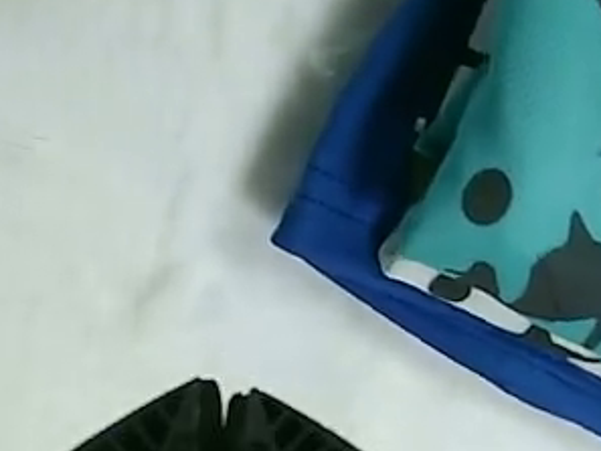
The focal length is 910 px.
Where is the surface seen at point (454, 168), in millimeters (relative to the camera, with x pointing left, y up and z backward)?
(-31, 11, -186)

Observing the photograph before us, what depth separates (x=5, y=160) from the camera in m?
0.22

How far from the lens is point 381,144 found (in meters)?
0.21

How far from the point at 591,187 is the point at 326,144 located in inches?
2.31

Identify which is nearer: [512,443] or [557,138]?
[557,138]

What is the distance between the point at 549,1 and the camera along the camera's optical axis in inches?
7.15

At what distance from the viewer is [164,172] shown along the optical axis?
0.23 meters

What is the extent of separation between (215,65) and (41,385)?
9.4 cm

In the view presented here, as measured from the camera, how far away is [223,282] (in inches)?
9.29

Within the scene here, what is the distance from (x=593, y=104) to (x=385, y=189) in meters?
0.05

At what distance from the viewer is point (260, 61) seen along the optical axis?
0.22 meters

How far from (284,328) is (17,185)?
0.08m

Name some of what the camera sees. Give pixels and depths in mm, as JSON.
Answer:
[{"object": "blue shirt", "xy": [353, 225], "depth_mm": 213}]

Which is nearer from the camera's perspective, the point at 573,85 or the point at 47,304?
the point at 573,85

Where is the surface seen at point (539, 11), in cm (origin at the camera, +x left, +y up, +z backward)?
(-4.6, 4.1, -18.2)

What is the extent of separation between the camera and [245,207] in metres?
0.23

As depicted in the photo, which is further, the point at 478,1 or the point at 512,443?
the point at 512,443

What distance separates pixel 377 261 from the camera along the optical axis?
21.5cm
